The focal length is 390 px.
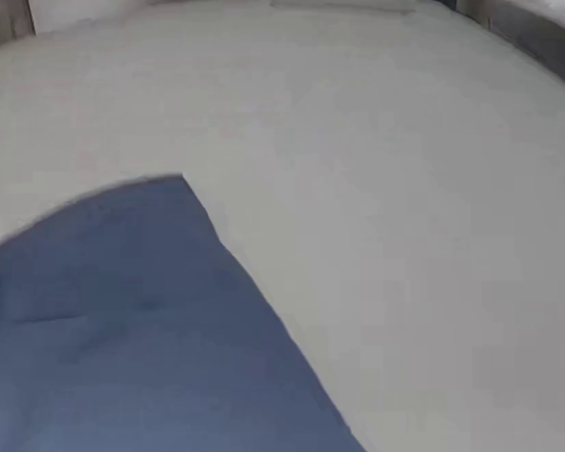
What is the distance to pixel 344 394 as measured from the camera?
0.141 m

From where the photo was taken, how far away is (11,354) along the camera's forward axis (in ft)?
0.498

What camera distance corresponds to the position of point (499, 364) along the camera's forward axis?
0.146 meters

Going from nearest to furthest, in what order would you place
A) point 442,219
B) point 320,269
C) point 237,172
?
point 320,269 < point 442,219 < point 237,172

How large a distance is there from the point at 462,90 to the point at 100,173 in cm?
36.8

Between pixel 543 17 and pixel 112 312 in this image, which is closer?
pixel 112 312

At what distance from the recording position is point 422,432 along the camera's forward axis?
4.96 inches

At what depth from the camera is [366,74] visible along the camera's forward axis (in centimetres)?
40.8

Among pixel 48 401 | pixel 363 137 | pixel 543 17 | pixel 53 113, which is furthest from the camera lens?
pixel 543 17

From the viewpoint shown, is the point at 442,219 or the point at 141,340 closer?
the point at 141,340

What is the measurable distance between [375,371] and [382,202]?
0.379 ft

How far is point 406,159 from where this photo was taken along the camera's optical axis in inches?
10.69

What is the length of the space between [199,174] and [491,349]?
206 mm

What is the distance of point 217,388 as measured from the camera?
13.8 centimetres

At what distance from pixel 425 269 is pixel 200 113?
23.8 centimetres

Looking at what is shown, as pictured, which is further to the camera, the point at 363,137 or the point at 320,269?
the point at 363,137

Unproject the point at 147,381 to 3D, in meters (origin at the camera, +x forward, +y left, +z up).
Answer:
(0.141, 0.055, -0.059)

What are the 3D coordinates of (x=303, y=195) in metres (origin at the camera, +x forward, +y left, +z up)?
(0.239, -0.012, 0.019)

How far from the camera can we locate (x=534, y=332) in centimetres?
15.7

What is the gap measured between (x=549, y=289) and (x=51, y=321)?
26.0 centimetres

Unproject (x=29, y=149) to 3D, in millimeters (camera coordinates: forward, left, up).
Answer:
(320, 237, 81)

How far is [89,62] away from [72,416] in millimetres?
546

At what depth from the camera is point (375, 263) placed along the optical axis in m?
0.194
